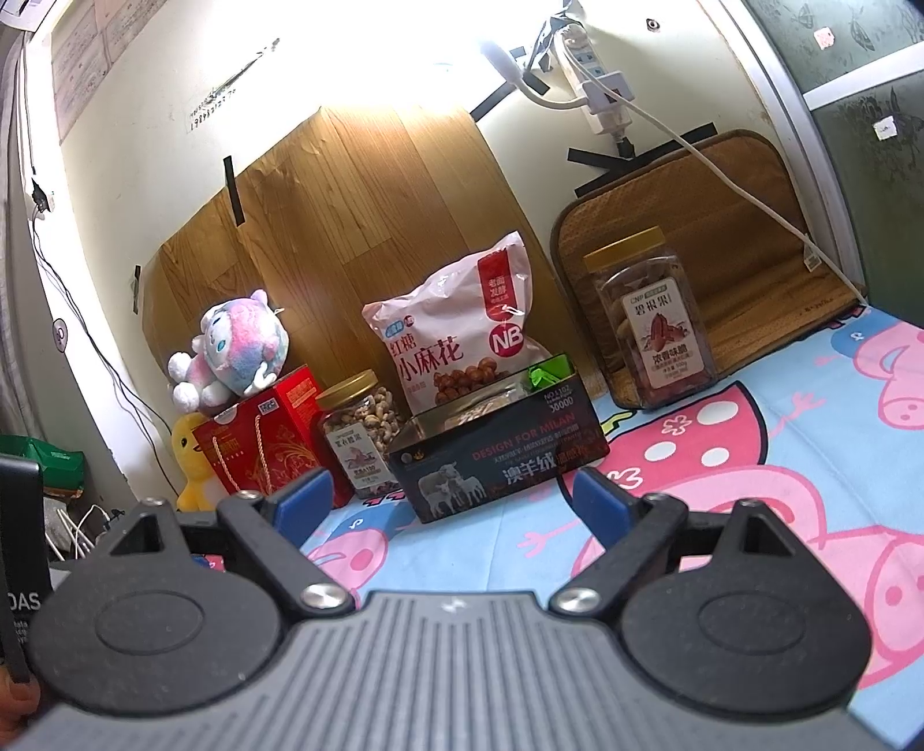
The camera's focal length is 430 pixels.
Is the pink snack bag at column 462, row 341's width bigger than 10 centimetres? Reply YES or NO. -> YES.
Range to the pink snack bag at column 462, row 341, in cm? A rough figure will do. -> 53
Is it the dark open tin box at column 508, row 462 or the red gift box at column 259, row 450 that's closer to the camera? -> dark open tin box
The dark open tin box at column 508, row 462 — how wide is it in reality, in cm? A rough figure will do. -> 20
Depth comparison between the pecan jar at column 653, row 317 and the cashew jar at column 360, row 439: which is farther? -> cashew jar
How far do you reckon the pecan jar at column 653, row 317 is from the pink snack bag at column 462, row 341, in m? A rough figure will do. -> 0.24
